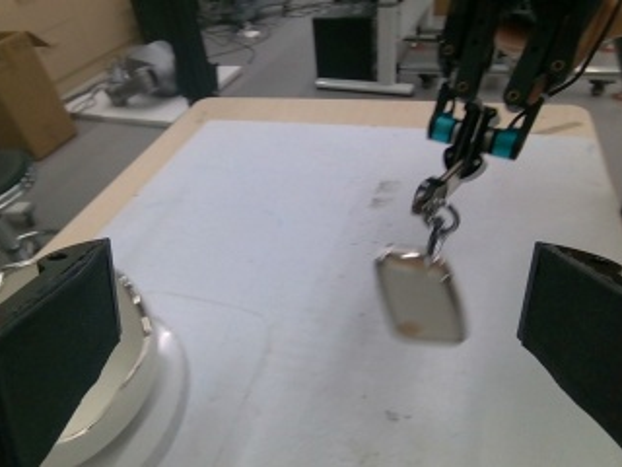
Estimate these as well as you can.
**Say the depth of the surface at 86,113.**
Roughly 2.32 meters.

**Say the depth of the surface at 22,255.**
Roughly 1.26 meters.

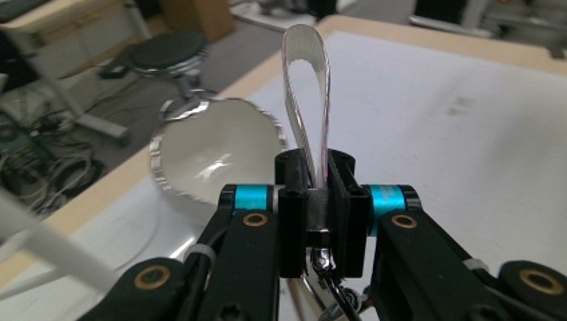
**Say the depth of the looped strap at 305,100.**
Roughly 0.47 meters.

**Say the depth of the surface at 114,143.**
Roughly 1.51 meters.

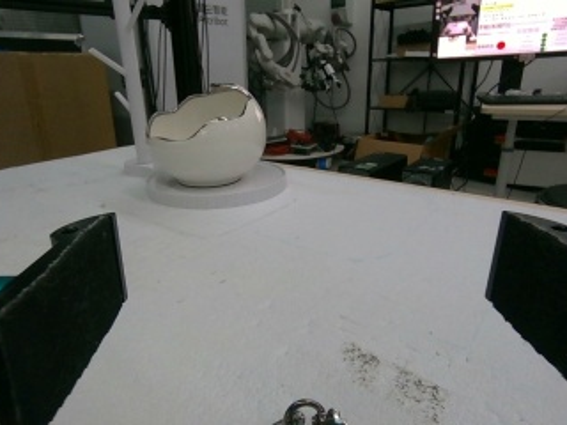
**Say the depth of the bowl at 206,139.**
Roughly 0.38 meters.

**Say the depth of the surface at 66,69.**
Roughly 1.53 meters.

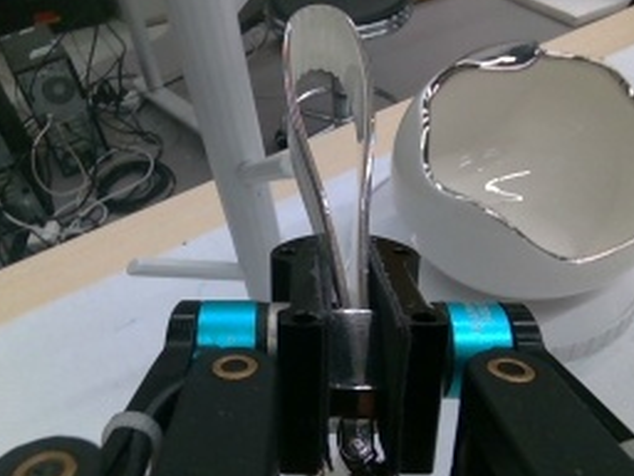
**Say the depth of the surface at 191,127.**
Roughly 1.62 meters.

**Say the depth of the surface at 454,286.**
Roughly 0.30 meters.

